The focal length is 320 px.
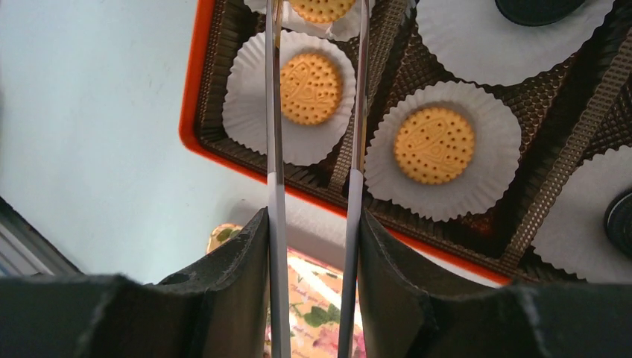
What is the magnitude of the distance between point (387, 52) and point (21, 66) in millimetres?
379

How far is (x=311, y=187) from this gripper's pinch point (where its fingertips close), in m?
0.052

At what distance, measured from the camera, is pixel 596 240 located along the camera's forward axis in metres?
0.186

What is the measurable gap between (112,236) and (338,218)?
254 mm

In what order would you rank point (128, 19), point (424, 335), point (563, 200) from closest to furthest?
point (424, 335), point (563, 200), point (128, 19)

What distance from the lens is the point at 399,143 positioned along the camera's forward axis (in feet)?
0.656

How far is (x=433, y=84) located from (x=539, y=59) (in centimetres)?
5.6

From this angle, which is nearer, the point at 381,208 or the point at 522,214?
the point at 522,214

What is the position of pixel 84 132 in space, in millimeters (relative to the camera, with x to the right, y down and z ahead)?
(-234, -47, 319)

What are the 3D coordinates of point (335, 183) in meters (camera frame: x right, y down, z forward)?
(0.010, 0.002, 0.195)

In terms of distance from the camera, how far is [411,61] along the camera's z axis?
19.9 cm

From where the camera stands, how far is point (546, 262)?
18.5cm

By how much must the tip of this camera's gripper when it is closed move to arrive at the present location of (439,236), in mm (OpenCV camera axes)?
(73, 17, 39)

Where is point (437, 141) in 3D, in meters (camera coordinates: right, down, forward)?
(0.072, -0.023, 0.194)

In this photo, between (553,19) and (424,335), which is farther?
(553,19)

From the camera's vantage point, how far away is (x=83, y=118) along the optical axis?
31.5 centimetres

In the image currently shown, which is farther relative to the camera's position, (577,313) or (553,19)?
(553,19)

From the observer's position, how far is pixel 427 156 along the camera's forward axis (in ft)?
0.651

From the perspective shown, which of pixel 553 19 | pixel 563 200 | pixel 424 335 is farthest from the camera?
pixel 563 200

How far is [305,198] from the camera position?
0.633 feet

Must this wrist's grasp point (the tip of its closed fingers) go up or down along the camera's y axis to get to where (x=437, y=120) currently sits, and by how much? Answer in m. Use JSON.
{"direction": "up", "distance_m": 0.052}

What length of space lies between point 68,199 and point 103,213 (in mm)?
52

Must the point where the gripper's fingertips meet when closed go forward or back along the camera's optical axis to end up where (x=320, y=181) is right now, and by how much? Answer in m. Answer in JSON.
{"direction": "forward", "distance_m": 0.061}

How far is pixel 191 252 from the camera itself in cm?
30.6

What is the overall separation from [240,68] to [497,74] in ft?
0.534

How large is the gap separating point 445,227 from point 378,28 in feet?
0.410

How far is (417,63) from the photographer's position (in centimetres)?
19.9
